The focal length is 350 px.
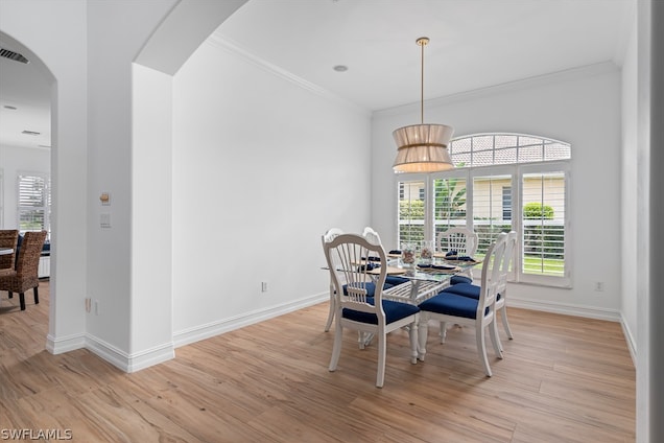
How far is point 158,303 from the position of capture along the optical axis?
2858mm

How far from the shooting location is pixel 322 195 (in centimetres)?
505

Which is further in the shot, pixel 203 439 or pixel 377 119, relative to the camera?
pixel 377 119

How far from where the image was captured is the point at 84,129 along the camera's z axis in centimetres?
310

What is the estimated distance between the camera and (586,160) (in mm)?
4245

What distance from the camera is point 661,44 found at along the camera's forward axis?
78cm

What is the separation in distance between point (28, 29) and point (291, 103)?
102 inches

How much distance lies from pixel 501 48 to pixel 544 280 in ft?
9.42

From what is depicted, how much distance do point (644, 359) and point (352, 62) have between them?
3.94 m

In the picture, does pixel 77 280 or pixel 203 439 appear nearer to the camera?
pixel 203 439

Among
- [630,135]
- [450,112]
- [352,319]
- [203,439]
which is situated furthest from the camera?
[450,112]

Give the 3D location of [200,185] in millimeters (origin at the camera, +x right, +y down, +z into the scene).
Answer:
(-1300, -357, 3462)

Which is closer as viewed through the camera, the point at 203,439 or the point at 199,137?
the point at 203,439

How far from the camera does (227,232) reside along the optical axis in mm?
3725

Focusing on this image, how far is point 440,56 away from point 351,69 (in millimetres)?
1048

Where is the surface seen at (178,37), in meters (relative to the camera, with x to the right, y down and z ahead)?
(-1.14, -1.36, 2.58)

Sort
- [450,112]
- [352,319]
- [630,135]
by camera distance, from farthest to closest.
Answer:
1. [450,112]
2. [630,135]
3. [352,319]

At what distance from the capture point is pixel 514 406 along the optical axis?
86.9 inches

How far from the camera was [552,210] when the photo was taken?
445 cm

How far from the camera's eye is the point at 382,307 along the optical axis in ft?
8.61

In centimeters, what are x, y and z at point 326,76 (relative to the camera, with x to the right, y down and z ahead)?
(-7, -188, 453)

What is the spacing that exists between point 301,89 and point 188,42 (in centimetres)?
220

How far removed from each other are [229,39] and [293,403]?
3.43m
